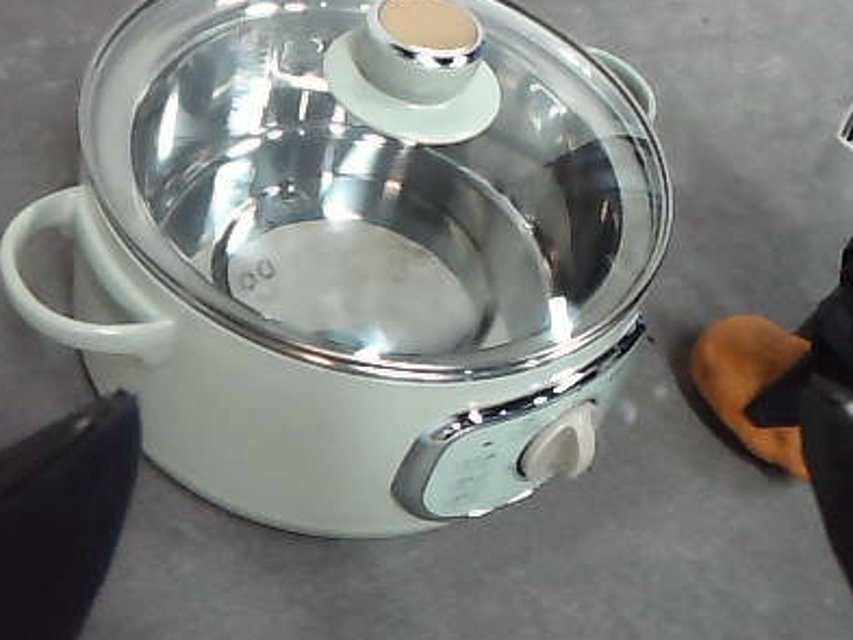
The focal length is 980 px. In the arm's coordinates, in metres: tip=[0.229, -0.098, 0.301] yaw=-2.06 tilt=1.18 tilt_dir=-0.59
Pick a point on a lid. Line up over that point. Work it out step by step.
Lid: pixel (263, 161)
Going straight down, the gripper lands: below the image
Error right in the image: about -0.053 m
Error up in the image: about 0.293 m
Image right, in the arm's axes = (cos(yaw), sin(yaw)) = (cos(-2.06), sin(-2.06)) = (-0.470, -0.883)
Image up, in the arm's axes = (-sin(yaw), cos(yaw)) = (0.883, -0.470)
Move = error right * image right + error up * image up = -0.053 * (-0.470, -0.883) + 0.293 * (0.883, -0.470) = (0.284, -0.091) m
New position = tip + move = (0.229, -0.098) + (0.284, -0.091) = (0.513, -0.189) m
Length of the move = sqrt(0.284^2 + (-0.091)^2) = 0.298 m
Lined up to begin with (within 0.02 m)? 0.298 >= 0.02, so no
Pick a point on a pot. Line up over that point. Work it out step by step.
Pot: pixel (263, 424)
Going straight down, the gripper lands: below the image
Error right in the image: about -0.030 m
Error up in the image: about 0.124 m
Image right, in the arm's axes = (cos(yaw), sin(yaw)) = (cos(-2.06), sin(-2.06)) = (-0.470, -0.883)
Image up, in the arm's axes = (-sin(yaw), cos(yaw)) = (0.883, -0.470)
Move = error right * image right + error up * image up = -0.030 * (-0.470, -0.883) + 0.124 * (0.883, -0.470) = (0.124, -0.032) m
New position = tip + move = (0.229, -0.098) + (0.124, -0.032) = (0.353, -0.130) m
Length of the move = sqrt(0.124^2 + (-0.032)^2) = 0.128 m
Lined up to begin with (within 0.02 m)? 0.128 >= 0.02, so no
